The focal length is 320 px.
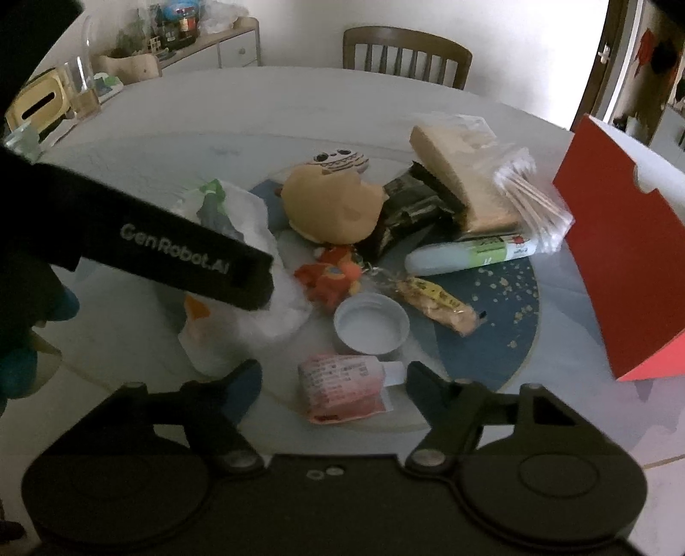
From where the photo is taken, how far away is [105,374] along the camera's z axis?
0.494 ft

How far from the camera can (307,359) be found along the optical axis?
150mm

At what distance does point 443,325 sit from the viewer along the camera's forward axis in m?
0.181

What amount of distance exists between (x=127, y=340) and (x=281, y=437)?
0.111 meters

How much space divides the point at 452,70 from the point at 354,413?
113.3 cm

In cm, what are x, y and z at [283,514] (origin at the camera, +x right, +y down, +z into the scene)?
(-0.8, 3.6, 4.2)

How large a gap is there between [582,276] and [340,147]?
255mm

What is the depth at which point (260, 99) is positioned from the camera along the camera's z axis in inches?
14.84

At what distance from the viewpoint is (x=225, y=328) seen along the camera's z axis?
0.493 ft

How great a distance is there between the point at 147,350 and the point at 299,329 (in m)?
0.092

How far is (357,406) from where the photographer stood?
142 mm

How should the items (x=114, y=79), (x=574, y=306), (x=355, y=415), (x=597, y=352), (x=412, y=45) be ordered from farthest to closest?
(x=412, y=45) > (x=114, y=79) > (x=574, y=306) > (x=597, y=352) > (x=355, y=415)

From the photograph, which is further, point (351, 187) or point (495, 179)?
point (495, 179)

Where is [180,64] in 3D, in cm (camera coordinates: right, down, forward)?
(-38.9, -57.1, 57.1)

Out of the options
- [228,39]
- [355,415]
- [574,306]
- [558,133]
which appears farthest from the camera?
[228,39]

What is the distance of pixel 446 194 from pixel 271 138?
0.198 meters

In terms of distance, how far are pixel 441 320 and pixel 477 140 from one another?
161 mm

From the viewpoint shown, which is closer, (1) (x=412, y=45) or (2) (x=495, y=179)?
(2) (x=495, y=179)

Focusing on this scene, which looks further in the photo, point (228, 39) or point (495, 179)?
point (228, 39)

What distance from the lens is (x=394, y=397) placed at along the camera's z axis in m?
0.155

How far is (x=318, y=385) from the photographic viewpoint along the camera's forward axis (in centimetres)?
14.0

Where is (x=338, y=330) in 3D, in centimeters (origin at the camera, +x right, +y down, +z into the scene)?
(0.1, 2.0, 17.1)

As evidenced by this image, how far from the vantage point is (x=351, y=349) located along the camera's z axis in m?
0.169
